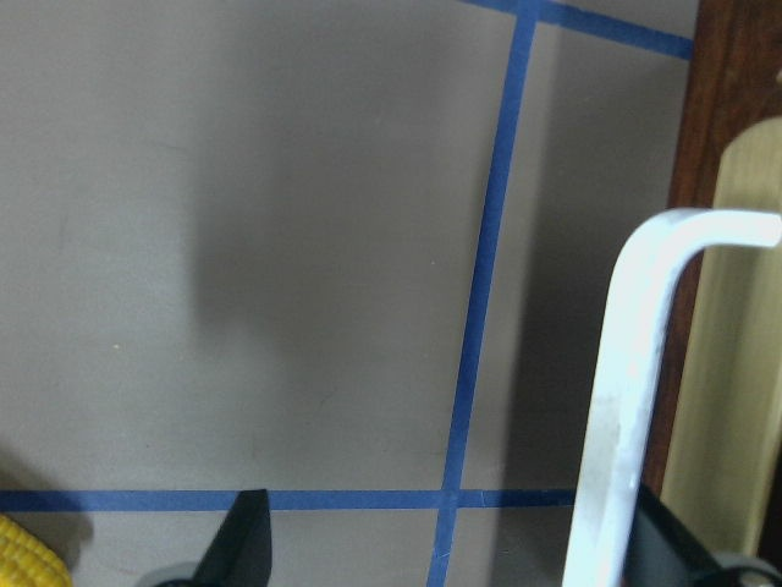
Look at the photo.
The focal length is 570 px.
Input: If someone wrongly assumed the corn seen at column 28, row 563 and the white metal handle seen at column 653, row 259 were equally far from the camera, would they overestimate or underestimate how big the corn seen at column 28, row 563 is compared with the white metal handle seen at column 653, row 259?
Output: Underestimate
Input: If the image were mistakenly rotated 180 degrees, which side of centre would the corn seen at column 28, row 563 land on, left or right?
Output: Right
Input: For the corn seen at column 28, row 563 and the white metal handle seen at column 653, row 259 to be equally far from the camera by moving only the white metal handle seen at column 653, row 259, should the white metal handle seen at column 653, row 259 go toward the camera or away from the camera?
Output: Away from the camera
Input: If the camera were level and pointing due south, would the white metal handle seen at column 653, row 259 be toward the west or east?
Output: West
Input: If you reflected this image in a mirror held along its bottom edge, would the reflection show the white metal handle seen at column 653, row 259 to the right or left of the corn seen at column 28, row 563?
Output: Right
